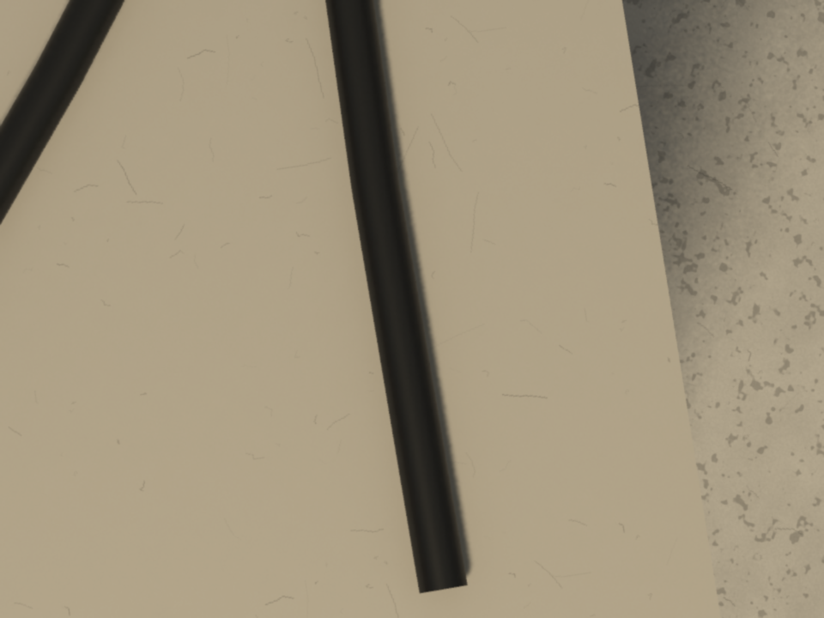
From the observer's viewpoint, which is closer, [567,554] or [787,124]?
[567,554]

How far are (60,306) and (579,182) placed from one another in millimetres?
71

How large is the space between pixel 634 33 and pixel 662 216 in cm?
6.3

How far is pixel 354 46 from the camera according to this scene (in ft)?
1.184

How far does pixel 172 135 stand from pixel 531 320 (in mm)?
54

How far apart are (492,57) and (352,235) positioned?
0.099ft

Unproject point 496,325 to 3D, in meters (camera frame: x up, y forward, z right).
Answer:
(-0.002, 0.363, 0.011)

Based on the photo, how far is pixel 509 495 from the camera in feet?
1.185

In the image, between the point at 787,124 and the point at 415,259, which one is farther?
the point at 787,124

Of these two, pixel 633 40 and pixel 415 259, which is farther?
pixel 633 40

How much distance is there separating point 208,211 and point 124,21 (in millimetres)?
28

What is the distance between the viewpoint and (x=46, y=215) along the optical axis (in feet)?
1.197

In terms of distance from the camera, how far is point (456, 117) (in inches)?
14.42

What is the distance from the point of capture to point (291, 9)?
0.368 meters

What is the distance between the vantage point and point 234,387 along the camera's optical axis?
362mm

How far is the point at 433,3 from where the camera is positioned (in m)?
0.368

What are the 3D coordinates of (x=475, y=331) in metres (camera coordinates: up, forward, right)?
(-0.003, 0.363, 0.008)

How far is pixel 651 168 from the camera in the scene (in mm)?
930

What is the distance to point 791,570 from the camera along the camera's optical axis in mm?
916

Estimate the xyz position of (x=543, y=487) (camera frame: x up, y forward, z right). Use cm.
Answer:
(-2.3, 36.1, 1.7)
